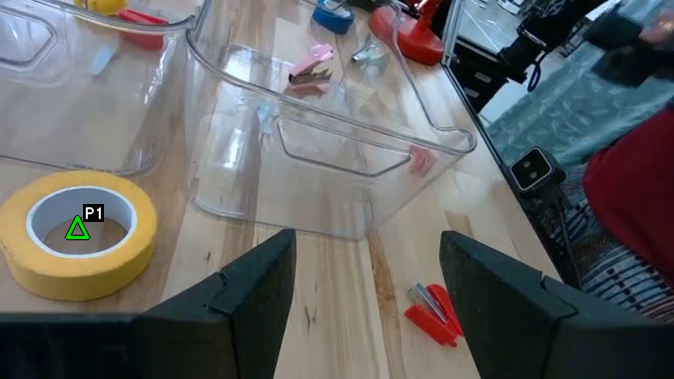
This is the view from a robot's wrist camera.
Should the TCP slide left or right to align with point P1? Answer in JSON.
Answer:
{"estimate": "left"}
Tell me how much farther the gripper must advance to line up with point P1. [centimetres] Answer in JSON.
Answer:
{"estimate_cm": 7.1}
